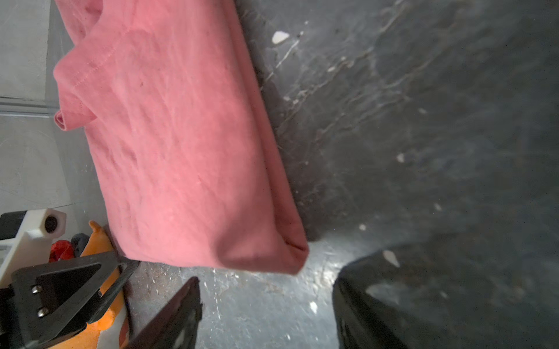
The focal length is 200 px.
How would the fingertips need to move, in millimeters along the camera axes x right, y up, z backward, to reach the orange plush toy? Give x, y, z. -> (-236, -169, -194)
